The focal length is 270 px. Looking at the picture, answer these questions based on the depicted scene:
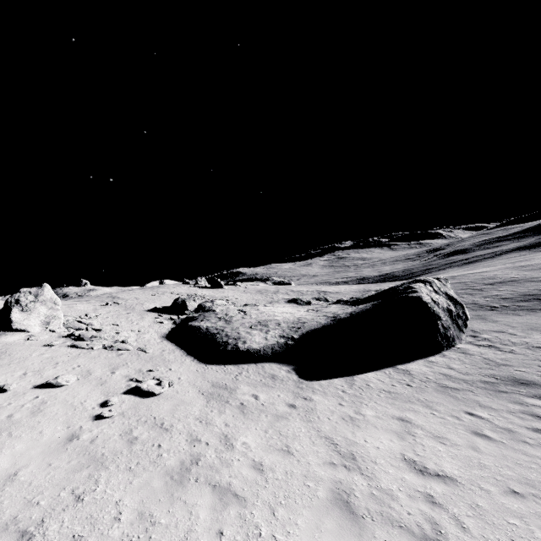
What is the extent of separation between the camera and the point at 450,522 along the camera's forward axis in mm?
5527

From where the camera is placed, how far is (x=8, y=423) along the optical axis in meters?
8.99

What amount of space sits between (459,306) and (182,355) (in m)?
22.8

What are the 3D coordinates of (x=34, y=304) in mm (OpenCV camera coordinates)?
(-16759, 2428, 19188)

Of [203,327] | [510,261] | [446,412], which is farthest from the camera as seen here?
[510,261]

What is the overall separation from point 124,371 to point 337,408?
10.9 meters

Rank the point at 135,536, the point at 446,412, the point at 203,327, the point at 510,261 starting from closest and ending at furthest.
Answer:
the point at 135,536
the point at 446,412
the point at 203,327
the point at 510,261

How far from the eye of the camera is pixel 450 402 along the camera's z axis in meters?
11.5

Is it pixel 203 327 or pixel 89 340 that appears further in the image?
pixel 203 327

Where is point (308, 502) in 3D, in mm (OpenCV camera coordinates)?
(847, 5227, 6094)

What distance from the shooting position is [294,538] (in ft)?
17.1

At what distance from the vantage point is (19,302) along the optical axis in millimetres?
18609

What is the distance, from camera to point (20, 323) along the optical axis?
17781 millimetres

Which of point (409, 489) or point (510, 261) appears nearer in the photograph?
point (409, 489)

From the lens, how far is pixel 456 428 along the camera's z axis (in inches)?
365

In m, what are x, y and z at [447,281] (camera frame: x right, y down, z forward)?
(17.67, 1.05, 26.98)

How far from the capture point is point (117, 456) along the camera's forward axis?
25.5 ft

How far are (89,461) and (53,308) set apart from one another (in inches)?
664

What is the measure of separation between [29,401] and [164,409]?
202 inches

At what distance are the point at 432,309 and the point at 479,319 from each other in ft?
35.3

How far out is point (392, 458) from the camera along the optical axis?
25.3 ft

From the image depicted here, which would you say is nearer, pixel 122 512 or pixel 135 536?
pixel 135 536

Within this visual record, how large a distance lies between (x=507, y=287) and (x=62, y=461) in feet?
156
